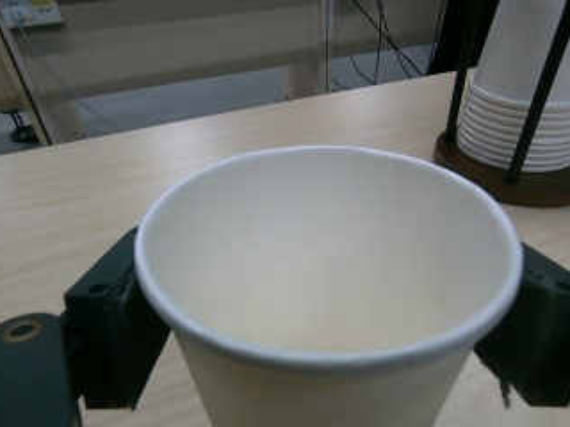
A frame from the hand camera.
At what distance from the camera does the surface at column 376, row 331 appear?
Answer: The depth is 9.8 cm.
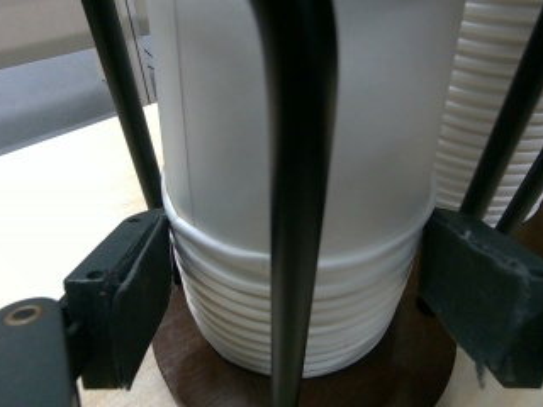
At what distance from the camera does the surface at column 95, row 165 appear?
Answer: The depth is 21.9 cm.
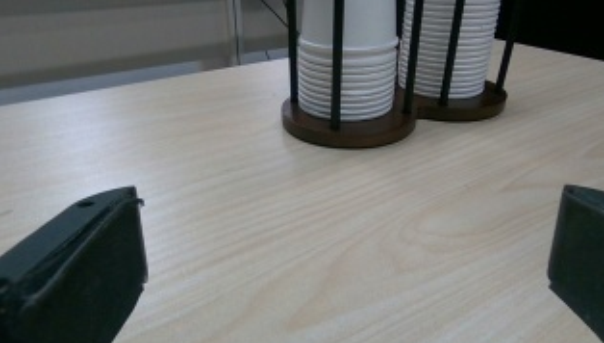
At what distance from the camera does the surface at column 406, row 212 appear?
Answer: The depth is 22.5 cm.
